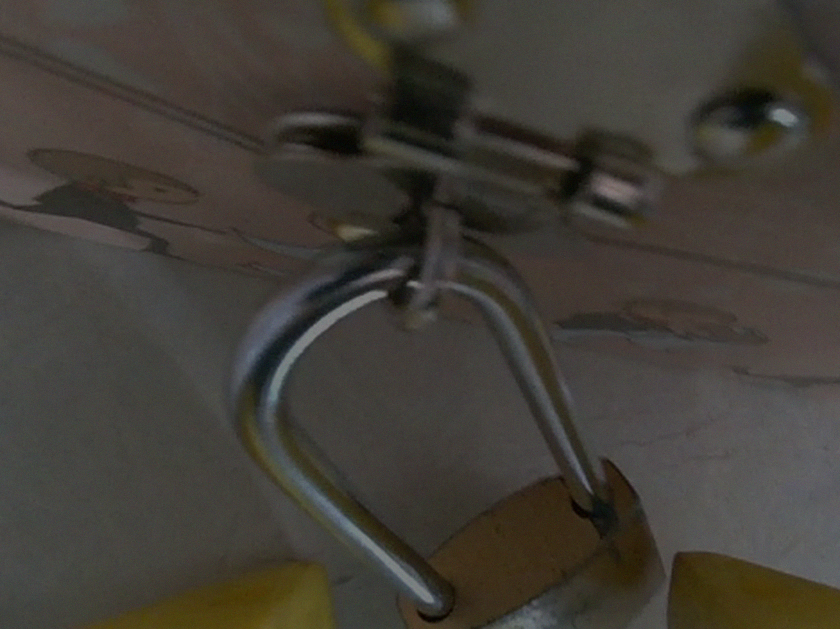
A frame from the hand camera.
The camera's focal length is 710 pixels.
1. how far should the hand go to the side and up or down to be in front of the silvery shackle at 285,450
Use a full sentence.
Depth aside, aligning with the silvery shackle at 285,450 needs a move of 1.8 cm to the left and 3.6 cm up.
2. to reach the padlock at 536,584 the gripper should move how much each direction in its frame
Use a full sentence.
The hand-frame displacement from the fingertips to the padlock at 536,584 is 0.5 cm to the right, 1.1 cm up and 0.9 cm back.
